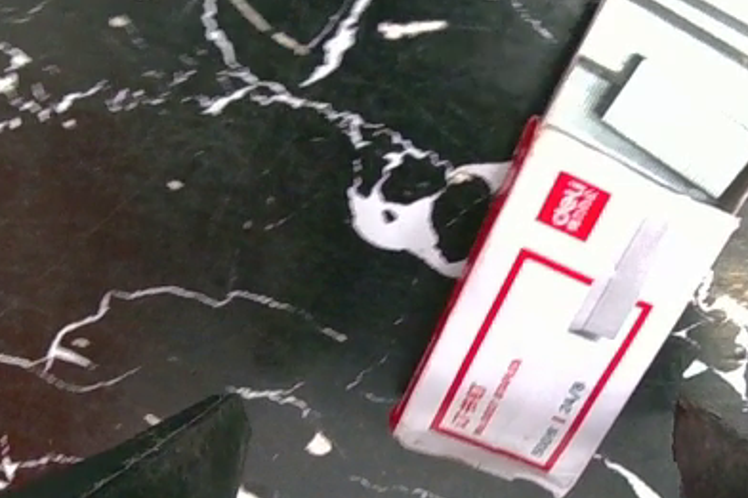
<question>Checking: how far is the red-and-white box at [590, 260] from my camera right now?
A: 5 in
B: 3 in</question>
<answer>A: 5 in</answer>
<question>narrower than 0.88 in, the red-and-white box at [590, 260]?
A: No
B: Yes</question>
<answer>A: No</answer>
